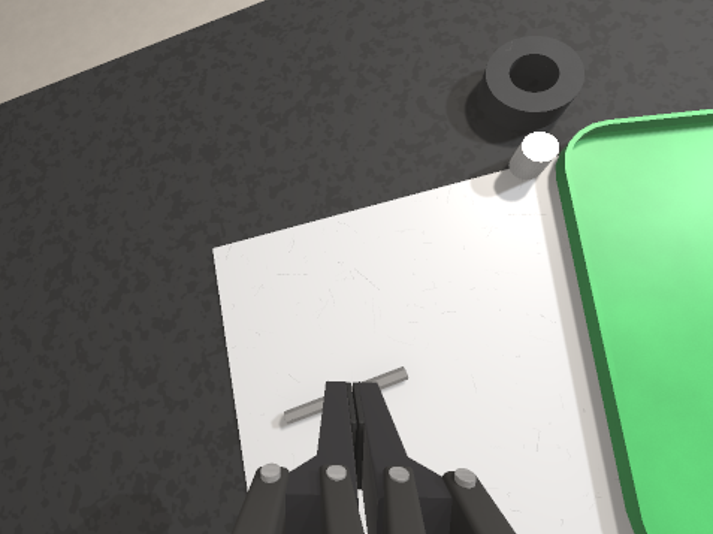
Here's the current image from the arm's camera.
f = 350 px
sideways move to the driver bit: Left: 0.016 metres
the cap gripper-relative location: Right: 0.121 metres; up: 0.114 metres; forward: 0.105 metres
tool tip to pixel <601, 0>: 0.359 metres
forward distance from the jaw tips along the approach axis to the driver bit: 0.074 metres
